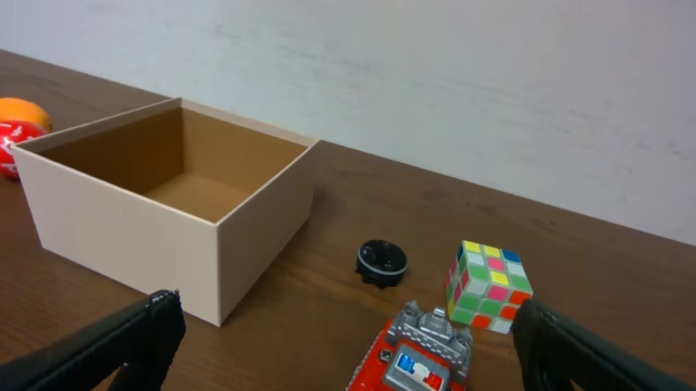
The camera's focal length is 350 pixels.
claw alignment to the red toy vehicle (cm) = right by 4, down by 11
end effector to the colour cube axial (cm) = 17
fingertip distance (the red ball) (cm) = 45
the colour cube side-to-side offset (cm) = right by 12
